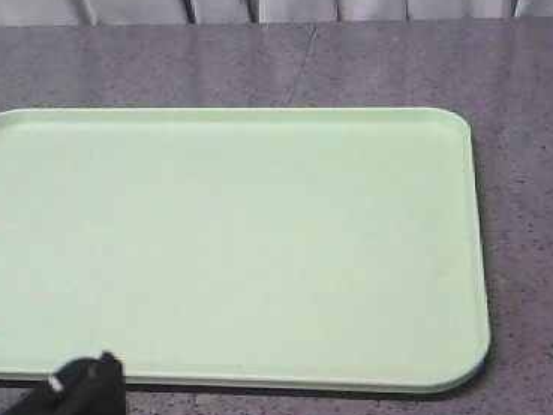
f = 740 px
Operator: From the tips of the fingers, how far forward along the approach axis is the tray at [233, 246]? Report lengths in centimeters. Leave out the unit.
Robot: 30
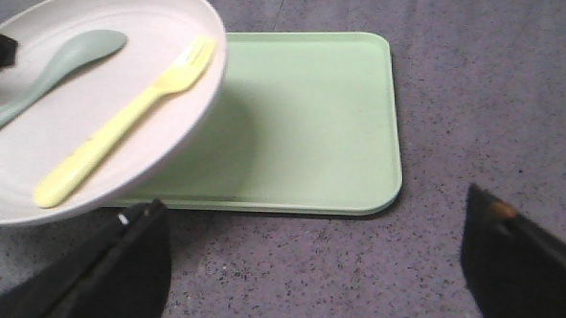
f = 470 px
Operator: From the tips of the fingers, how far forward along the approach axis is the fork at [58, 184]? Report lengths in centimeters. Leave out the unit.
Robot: 16
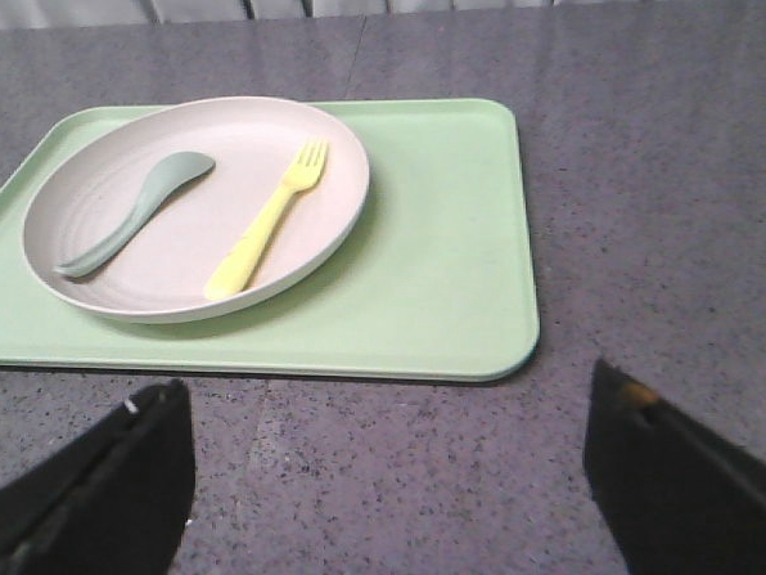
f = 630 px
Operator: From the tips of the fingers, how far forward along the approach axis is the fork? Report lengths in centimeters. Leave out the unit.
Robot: 25
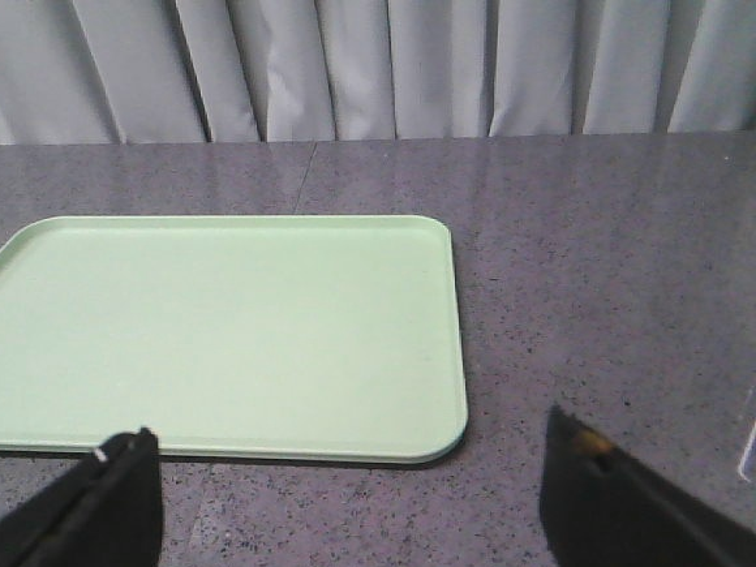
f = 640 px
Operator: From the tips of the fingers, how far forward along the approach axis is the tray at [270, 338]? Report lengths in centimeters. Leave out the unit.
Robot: 30
